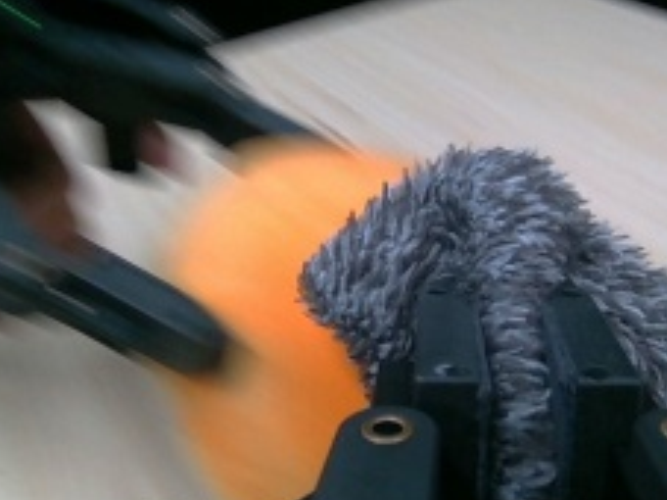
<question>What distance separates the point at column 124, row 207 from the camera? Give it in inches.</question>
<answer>15.1</answer>
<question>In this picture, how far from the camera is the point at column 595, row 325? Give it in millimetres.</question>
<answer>81</answer>
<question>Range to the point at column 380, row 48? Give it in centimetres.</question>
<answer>53.1</answer>
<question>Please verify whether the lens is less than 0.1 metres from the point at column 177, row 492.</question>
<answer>no</answer>
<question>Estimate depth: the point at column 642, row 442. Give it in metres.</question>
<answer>0.062</answer>
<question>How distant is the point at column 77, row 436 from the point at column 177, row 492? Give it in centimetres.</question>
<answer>5.2</answer>
